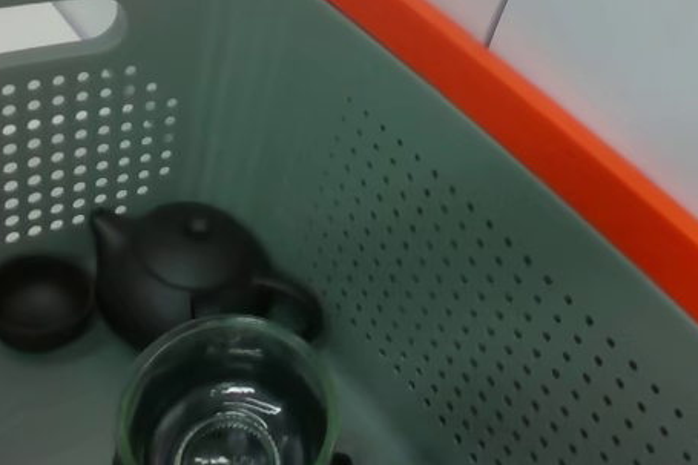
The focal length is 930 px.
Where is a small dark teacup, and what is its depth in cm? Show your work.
Location: (39, 300)
Endpoints: (38, 255), (38, 352)
Span in pixels = 352 - 255 = 97 px
True span ≈ 4.8 cm
Depth = focal length * true span / span in pixels = 930 * 4.8 / 97 = 46.0 cm
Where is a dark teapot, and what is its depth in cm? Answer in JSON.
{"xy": [194, 269], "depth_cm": 42.5}
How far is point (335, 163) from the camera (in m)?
0.421
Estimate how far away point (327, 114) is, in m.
0.415
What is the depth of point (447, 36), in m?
0.345
